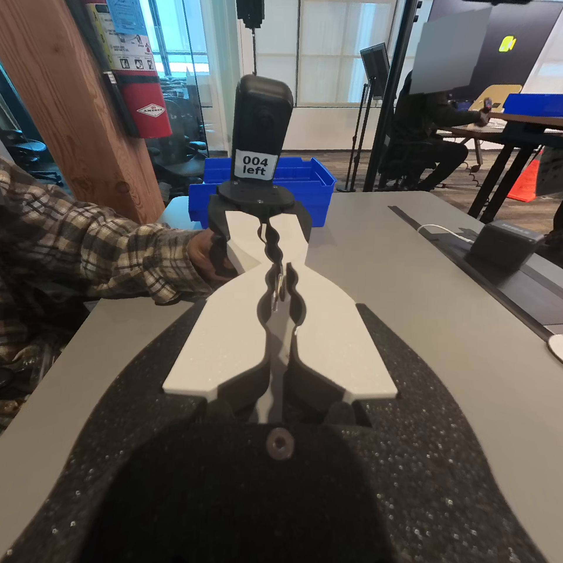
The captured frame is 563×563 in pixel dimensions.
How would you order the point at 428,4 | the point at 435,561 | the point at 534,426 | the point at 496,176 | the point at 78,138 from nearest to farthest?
the point at 435,561
the point at 534,426
the point at 78,138
the point at 496,176
the point at 428,4

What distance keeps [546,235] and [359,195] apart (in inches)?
91.25

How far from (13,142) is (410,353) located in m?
4.35

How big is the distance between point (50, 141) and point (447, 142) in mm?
2531

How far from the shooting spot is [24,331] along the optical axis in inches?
12.49

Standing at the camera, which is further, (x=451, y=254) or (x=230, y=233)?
(x=451, y=254)

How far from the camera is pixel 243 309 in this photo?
0.296 feet

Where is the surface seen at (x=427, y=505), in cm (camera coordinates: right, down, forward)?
(2.6, 4.0, 4.2)

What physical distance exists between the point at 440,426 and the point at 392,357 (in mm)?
20

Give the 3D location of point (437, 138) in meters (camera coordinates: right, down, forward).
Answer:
(1.346, -1.235, 2.036)

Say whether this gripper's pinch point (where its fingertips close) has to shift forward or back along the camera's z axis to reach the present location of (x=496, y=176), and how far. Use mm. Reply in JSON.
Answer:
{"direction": "forward", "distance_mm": 1890}

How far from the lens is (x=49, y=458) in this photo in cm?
19.5

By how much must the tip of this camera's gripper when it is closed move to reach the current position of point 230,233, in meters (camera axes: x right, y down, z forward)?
(-0.038, -0.026, 0.031)

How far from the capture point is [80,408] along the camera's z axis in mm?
226

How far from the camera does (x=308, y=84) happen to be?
416.4 cm

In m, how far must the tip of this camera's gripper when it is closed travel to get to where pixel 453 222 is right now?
0.59

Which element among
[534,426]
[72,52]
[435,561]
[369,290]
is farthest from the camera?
[72,52]

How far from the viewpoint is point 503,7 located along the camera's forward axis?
9.444 ft

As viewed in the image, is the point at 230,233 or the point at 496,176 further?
the point at 496,176

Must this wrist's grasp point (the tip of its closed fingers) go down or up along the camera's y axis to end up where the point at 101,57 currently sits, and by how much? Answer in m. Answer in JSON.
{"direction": "up", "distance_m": 0.481}

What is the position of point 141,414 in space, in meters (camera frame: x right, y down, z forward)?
(-0.034, 0.032, 0.057)

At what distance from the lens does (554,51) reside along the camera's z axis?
3994 millimetres

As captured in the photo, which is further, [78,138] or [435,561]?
[78,138]

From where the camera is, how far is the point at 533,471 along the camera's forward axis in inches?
7.54

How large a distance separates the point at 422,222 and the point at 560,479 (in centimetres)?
48.8

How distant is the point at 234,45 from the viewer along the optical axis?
11.367 feet

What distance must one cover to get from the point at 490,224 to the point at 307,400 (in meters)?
0.51
